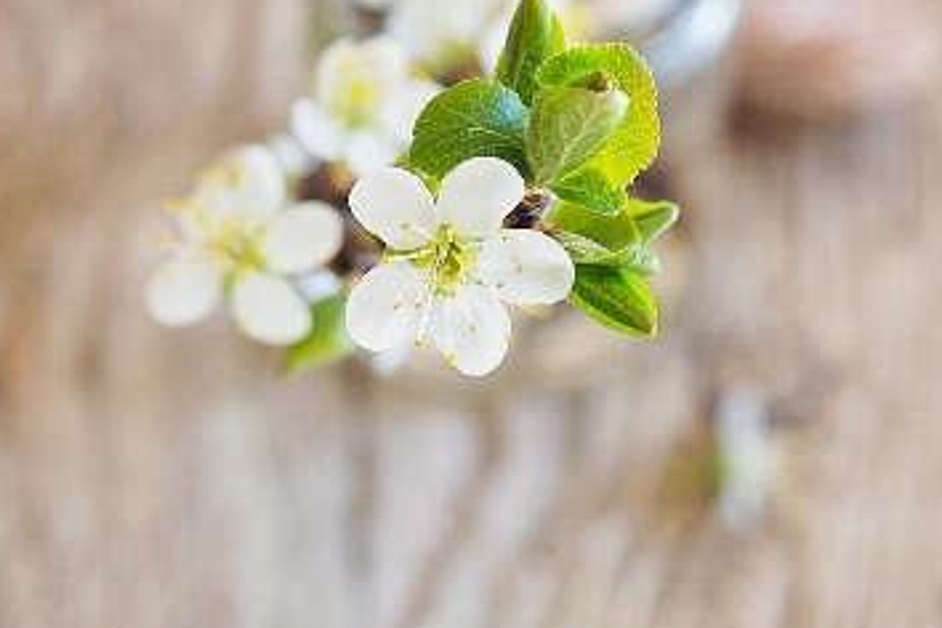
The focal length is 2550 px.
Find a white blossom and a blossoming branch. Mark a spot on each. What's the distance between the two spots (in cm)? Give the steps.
White blossom: pixel (451, 262), depth ≈ 29.6 cm
Blossoming branch: pixel (429, 206), depth ≈ 29.0 cm
Gap across the image ≈ 0.6 cm
Depth gap = 29.6 − 29.0 = 0.6 cm
Total distance = √(gap across the image² + depth gap²) = √(0.6² + 0.6²) = 0.8 cm
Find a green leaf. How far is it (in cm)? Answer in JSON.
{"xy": [637, 110], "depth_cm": 28.8}
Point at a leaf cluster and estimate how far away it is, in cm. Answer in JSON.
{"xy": [565, 153], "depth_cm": 28.4}
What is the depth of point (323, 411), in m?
0.497
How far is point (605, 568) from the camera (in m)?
0.484
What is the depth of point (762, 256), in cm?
51.2
